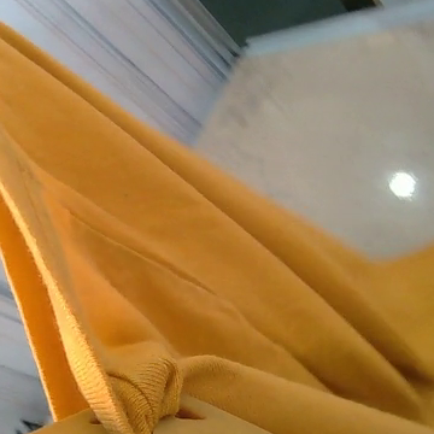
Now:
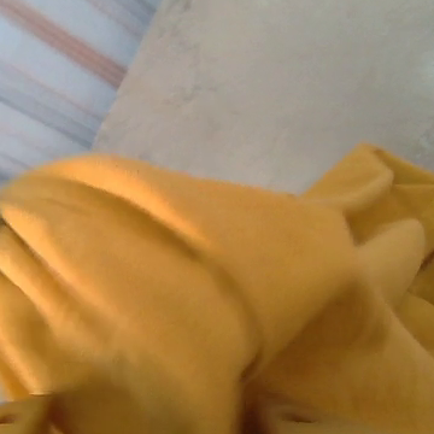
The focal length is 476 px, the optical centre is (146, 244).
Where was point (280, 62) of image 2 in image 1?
[359, 181]
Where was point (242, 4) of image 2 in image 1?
[307, 128]
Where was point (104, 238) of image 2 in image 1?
out of view
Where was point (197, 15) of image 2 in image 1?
[256, 131]
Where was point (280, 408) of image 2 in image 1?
on the gripper
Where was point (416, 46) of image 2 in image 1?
out of view
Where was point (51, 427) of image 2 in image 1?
on the gripper
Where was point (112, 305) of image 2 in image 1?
out of view
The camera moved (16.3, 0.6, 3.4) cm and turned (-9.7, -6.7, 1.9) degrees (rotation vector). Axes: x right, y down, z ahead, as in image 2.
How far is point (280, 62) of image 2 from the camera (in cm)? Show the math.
Same point in image 1: (359, 181)
Lens distortion: small
With the camera's turn undone = (359, 181) rotated by (9.7, 6.7, -1.9) degrees = (437, 80)
Parallax in x = 437 − 280 = 157 px
Pixels from centre = 437 − 146 = 291 px
Depth = (focal length × move right − pixels from centre × move ahead) / parallax = (476 × 16.3 − 291 × 3.4) / 157 = (7758.8 − 989.4) / 157 = 6769.4 / 157 = 43.1 cm
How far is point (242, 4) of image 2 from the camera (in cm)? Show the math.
Same point in image 1: (307, 128)
Lens distortion: small
With the camera's turn undone = (307, 128) rotated by (9.7, 6.7, -1.9) degrees = (378, 23)
Parallax in x = 378 − 242 = 136 px
Pixels from centre = 378 − 146 = 232 px
Depth = (focal length × move right − pixels from centre × move ahead) / parallax = (476 × 16.3 − 232 × 3.4) / 136 = (7758.8 − 788.8) / 136 = 6970 / 136 = 51.2 cm
